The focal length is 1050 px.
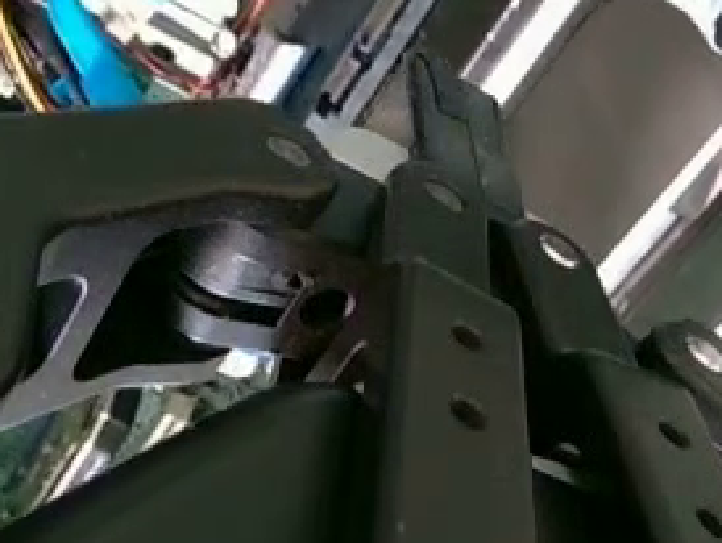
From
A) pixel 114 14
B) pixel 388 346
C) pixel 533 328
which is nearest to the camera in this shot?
pixel 388 346

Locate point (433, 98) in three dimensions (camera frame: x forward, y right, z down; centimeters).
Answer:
(15.4, 1.1, -2.6)

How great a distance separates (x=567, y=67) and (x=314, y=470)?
0.28m

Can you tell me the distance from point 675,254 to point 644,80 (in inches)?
3.43

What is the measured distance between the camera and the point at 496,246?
0.435 feet

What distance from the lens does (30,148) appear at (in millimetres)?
95

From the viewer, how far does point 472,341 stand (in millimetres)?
98

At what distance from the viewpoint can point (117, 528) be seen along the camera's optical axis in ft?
0.23

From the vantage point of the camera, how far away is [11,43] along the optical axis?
292mm

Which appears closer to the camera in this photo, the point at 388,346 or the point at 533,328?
the point at 388,346

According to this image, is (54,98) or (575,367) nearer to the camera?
(575,367)

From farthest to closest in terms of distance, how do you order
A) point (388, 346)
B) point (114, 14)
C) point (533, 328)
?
1. point (114, 14)
2. point (533, 328)
3. point (388, 346)

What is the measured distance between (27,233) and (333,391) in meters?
0.03

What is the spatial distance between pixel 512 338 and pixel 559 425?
0.042 feet

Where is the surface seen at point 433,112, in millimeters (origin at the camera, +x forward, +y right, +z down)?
(151, 11, -23)

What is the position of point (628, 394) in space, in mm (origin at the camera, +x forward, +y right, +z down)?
(102, 26, 12)

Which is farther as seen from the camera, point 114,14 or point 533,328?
point 114,14

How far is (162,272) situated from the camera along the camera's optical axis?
0.374ft

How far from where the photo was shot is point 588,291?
126 mm

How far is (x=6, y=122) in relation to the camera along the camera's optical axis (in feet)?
0.31

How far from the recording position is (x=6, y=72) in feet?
0.98
